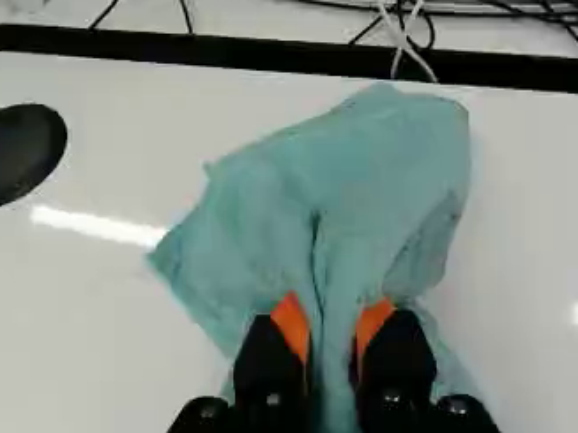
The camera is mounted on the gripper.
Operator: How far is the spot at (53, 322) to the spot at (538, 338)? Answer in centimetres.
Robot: 26.0
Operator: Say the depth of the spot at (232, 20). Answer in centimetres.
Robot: 33.9
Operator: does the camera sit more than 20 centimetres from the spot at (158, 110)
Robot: Yes.
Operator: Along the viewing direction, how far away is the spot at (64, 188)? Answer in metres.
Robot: 0.293
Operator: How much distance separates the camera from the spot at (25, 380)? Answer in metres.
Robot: 0.235
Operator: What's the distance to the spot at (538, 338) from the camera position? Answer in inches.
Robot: 7.8
